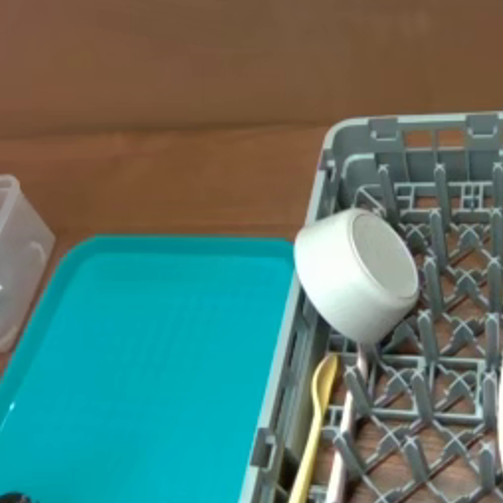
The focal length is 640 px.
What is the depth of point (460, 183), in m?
0.668
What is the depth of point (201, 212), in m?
0.755
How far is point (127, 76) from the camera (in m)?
0.811
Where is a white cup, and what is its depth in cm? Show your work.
Pixel: (355, 264)
Edges: (323, 220), (393, 325)
Size in pixels = √((393 − 323)² + (325 − 220)²) = 126 px
Actual size ≈ 10.4 cm
Depth = focal length × actual size ÷ size in pixels = 640 × 10.4 ÷ 126 = 52.8 cm
